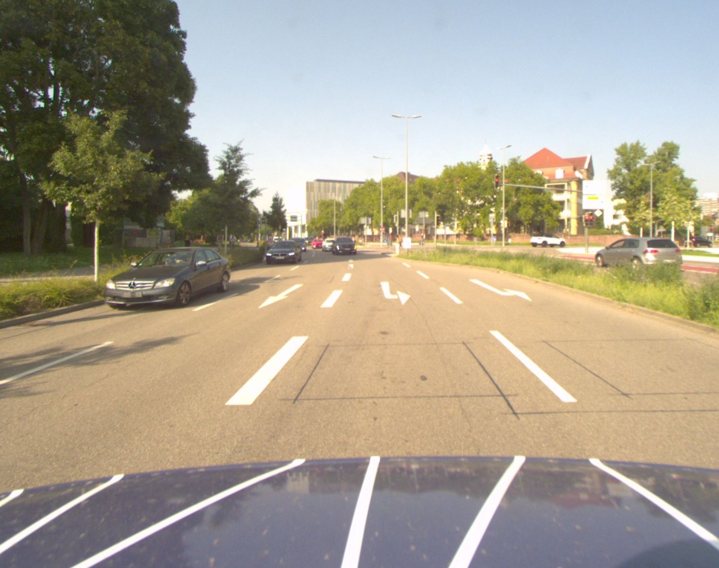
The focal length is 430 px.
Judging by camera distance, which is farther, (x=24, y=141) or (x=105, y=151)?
(x=24, y=141)

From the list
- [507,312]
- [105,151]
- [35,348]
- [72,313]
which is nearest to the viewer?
[35,348]

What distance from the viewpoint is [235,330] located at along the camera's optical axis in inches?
326

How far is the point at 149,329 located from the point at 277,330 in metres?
2.69

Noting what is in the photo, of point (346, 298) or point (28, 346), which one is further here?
point (346, 298)

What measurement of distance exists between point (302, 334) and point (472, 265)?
1361 cm

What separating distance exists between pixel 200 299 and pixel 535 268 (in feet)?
35.9

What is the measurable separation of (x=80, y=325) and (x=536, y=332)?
9.14m

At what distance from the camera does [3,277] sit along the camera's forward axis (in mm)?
16294

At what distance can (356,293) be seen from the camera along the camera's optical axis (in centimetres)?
1294

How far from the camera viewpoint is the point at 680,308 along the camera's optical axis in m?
6.90

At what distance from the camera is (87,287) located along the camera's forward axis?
11.7 meters

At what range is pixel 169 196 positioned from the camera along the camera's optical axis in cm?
3070

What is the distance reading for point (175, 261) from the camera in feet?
43.4

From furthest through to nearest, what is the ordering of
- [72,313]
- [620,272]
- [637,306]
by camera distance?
[620,272], [72,313], [637,306]

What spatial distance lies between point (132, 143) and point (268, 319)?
21555 mm

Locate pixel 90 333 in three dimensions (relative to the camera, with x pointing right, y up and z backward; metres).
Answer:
(-5.12, -0.90, -8.52)

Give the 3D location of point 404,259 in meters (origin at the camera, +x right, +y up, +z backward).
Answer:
(2.94, 1.66, -27.21)

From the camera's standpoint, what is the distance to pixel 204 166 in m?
26.0

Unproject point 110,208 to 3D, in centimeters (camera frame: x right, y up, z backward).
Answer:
(-712, 219, -1241)

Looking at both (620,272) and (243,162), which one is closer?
(620,272)

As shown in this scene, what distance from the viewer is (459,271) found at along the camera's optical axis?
61.8ft

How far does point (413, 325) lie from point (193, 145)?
77.3 feet
